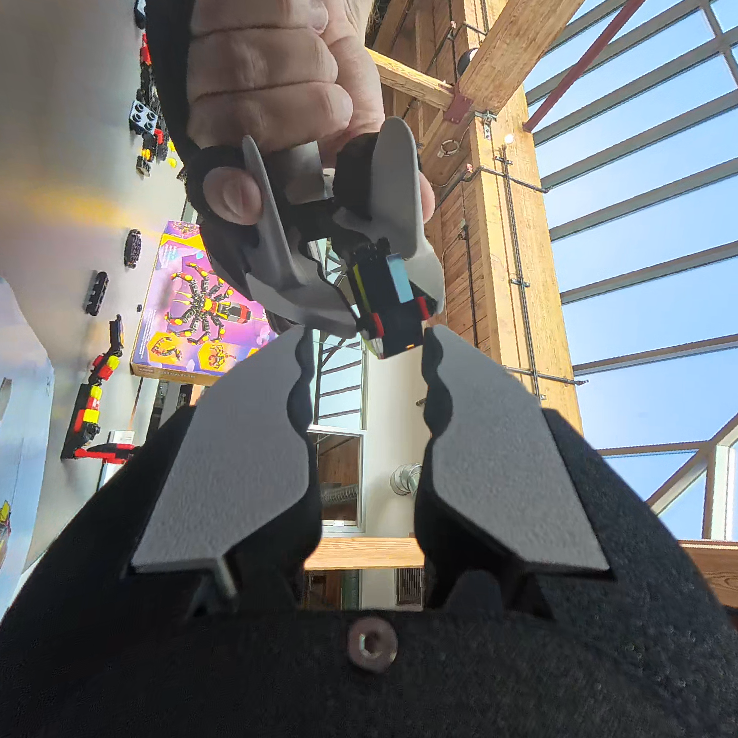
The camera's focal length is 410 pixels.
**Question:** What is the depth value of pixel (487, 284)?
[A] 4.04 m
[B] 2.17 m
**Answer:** A

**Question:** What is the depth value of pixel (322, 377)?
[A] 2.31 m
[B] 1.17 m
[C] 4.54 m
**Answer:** C

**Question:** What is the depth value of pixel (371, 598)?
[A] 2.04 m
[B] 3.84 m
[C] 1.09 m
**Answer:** B

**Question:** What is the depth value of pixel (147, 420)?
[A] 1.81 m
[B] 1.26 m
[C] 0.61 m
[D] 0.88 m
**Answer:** C

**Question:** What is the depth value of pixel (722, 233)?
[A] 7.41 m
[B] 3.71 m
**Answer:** B

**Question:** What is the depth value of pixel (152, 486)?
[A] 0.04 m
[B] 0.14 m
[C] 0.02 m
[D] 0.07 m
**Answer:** D

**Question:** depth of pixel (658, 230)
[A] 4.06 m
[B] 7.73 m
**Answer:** A

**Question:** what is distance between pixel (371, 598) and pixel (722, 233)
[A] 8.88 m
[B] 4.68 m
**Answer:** B

